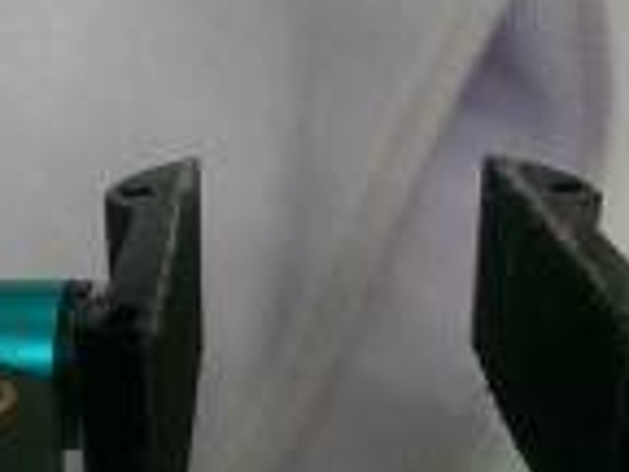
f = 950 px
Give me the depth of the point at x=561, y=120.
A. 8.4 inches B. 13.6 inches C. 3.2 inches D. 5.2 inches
D. 5.2 inches
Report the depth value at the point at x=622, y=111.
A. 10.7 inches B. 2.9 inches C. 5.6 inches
C. 5.6 inches
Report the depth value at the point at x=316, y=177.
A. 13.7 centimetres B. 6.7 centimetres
A. 13.7 centimetres
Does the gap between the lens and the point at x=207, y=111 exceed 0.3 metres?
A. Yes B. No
B. No
